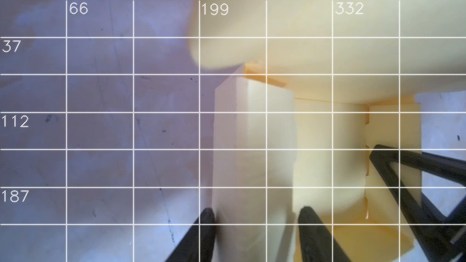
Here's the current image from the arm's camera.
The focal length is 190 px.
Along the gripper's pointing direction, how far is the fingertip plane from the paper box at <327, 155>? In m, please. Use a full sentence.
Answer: Measured along the approach axis, the fingertips are short of the paper box at <327, 155> by 0.056 m.
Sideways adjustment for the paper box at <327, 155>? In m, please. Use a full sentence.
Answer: To be in line with the paper box at <327, 155>, the fingertips should slide 0.057 m right.
